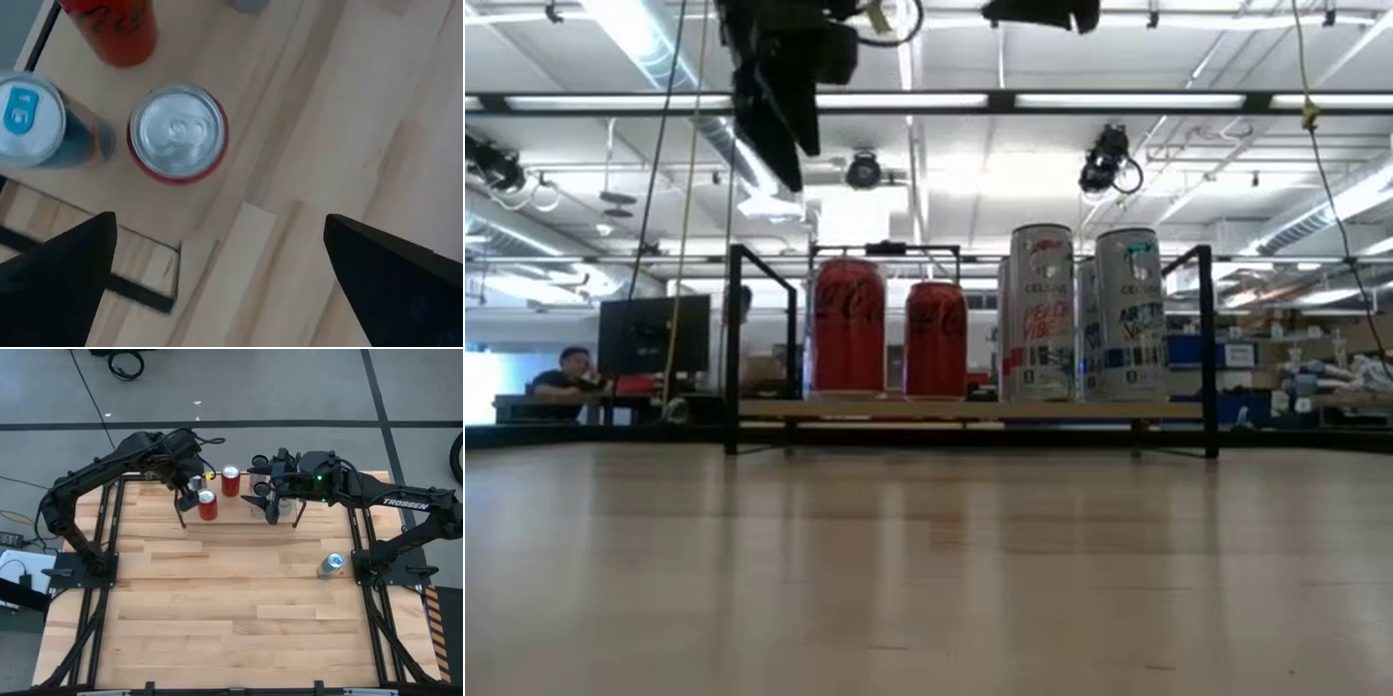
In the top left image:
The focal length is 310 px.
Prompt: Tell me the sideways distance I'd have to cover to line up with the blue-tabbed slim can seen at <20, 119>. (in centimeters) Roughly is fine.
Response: left by 11 cm

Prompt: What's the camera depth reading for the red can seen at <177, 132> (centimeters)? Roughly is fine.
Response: 18 cm

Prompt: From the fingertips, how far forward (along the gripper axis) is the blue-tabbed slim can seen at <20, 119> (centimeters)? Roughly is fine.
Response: 7 cm

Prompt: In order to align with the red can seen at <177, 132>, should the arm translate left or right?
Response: left

